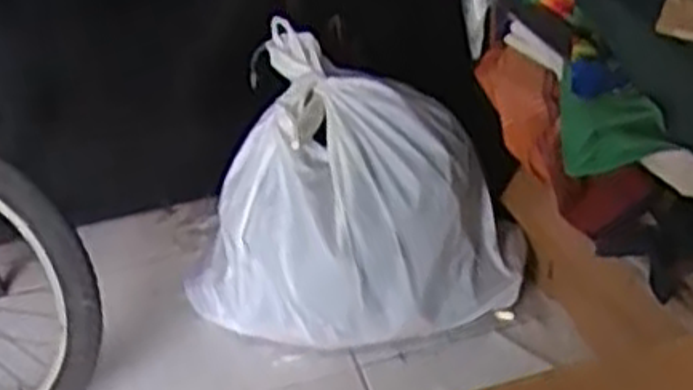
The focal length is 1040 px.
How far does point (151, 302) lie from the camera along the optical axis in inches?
68.67

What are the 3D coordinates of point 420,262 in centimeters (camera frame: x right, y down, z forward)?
(10.2, 9.4, 143.8)

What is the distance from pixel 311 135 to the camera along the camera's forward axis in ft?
4.701

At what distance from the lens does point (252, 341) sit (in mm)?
1591

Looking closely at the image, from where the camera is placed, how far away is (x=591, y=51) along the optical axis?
122.6 cm

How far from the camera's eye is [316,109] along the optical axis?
1447mm

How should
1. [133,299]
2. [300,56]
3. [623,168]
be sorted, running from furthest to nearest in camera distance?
[133,299] → [300,56] → [623,168]

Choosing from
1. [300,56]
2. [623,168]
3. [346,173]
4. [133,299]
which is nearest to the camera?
[623,168]

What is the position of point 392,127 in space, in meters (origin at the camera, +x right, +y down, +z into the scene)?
(0.064, -0.094, 1.432)

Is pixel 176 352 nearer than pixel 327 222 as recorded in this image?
No

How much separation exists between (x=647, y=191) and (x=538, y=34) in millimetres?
314

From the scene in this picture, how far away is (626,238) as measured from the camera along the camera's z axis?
122.5cm

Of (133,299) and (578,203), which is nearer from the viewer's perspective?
(578,203)

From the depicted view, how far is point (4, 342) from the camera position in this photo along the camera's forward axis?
1.414 m

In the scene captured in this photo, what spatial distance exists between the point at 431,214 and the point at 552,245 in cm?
26.1

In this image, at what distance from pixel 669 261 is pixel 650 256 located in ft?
0.125

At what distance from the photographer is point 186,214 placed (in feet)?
6.091

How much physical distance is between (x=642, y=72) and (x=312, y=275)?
21.56 inches

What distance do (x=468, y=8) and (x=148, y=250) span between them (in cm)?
72.1

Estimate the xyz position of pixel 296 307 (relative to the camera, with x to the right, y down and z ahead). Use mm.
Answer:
(-71, 163, 1498)

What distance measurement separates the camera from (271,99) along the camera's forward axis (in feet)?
5.035

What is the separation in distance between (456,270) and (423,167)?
0.170m

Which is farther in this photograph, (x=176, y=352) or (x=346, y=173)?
(x=176, y=352)
